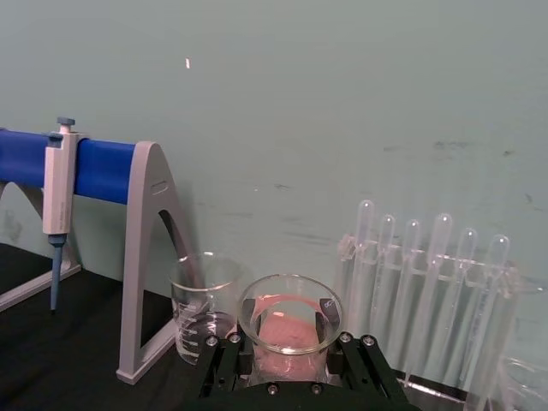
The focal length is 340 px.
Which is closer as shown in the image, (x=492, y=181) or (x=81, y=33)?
(x=492, y=181)

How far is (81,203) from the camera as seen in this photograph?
58.7cm

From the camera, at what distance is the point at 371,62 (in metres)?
0.33

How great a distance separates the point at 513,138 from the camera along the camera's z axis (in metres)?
0.30

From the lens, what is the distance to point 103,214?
57.2 centimetres

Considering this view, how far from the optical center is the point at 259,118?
1.311 feet

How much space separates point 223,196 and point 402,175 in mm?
228

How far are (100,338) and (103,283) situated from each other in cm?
15.1

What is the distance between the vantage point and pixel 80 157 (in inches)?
15.91

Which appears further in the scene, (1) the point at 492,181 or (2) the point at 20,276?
(2) the point at 20,276

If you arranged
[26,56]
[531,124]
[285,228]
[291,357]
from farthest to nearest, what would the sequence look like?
[26,56] → [285,228] → [531,124] → [291,357]

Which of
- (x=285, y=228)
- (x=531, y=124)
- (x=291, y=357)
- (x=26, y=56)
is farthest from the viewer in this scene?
(x=26, y=56)

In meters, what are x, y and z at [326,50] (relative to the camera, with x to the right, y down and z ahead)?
(0.056, -0.159, 0.345)

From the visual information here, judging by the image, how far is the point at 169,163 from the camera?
47.7 cm

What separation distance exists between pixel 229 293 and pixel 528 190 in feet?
1.06

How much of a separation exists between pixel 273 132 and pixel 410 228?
0.19 metres

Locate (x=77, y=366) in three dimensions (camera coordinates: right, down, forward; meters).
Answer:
(-0.241, 0.199, 0.414)

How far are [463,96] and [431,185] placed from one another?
0.289ft

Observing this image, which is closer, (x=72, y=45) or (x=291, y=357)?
(x=291, y=357)

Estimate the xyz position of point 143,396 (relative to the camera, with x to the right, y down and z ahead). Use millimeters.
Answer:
(-145, 216, 377)

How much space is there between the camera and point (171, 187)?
40.8 centimetres

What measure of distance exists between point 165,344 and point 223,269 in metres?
0.12

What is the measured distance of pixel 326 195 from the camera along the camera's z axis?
0.39 meters
